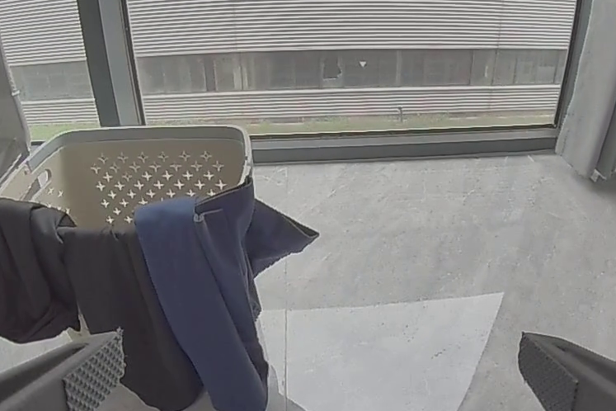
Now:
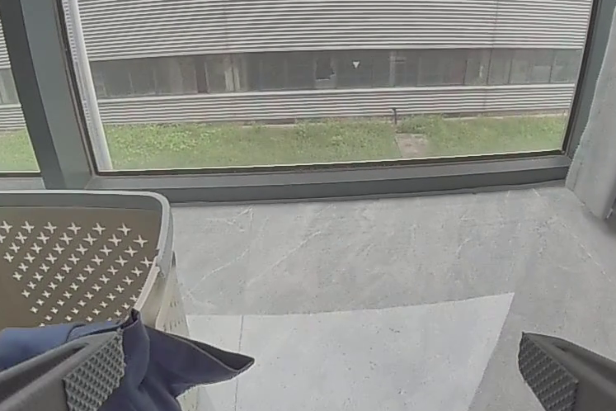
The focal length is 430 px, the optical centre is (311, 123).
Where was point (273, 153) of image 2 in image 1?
[303, 121]
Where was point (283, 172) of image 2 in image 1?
[312, 138]
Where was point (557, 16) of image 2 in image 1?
[547, 5]
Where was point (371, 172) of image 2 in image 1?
[388, 139]
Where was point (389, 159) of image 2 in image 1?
[403, 129]
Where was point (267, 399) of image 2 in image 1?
[312, 304]
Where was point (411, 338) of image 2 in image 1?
[426, 261]
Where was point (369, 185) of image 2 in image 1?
[387, 149]
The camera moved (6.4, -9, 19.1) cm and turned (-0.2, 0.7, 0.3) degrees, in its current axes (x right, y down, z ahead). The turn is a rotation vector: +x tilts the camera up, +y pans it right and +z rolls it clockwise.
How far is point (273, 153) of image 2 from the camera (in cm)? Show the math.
In image 1: (303, 121)
Lens distortion: small
With the camera's turn undone = (303, 121) rotated by (0.2, -0.7, -0.3) degrees = (298, 120)
Disparity in y = 120 - 153 = -33 px
Pixels from centre = 120 - 123 = -3 px
Depth = (focal length * move down - pixels from centre * move ahead) / disparity = (430 * (-9) - (-3) * 19.1) / (-33) = (-3870 - (-57.3)) / (-33) = -3812.7 / (-33) = 115.5 cm
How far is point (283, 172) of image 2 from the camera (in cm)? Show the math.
In image 1: (312, 138)
Lens distortion: small
With the camera's turn undone = (312, 138) rotated by (0.2, -0.7, -0.3) degrees = (307, 137)
Disparity in y = 137 - 172 = -35 px
Pixels from centre = 137 - 123 = 14 px
Depth = (focal length * move down - pixels from centre * move ahead) / disparity = (430 * (-9) - 14 * 19.1) / (-35) = (-3870 - 267.4) / (-35) = -4137.4 / (-35) = 118.2 cm
